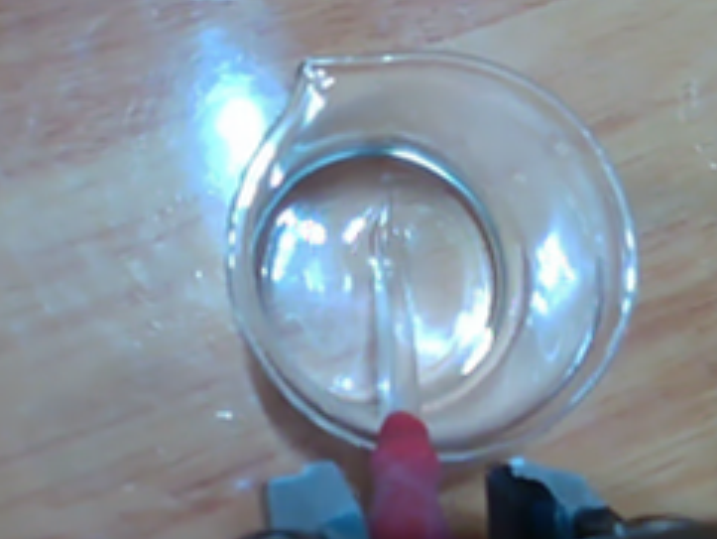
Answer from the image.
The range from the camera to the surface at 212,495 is 320 millimeters.
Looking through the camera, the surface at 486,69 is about 325 millimeters away.
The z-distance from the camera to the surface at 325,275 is 316 millimeters.
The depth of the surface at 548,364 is 320 millimeters.
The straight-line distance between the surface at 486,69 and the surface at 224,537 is 127 millimeters.
